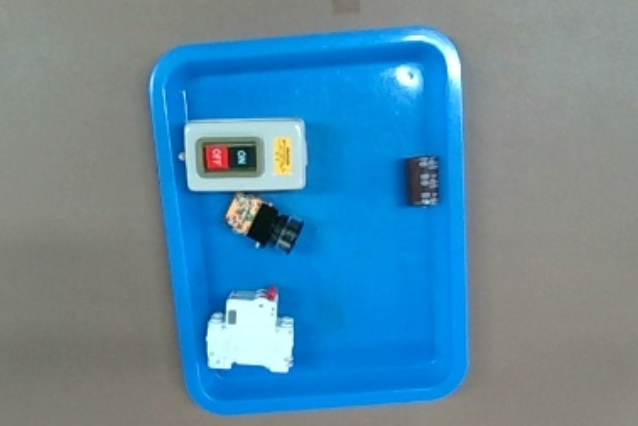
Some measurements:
The blue tray has a width of 10.4 inches.
The blue tray has a depth from the camera of 24.4 inches.
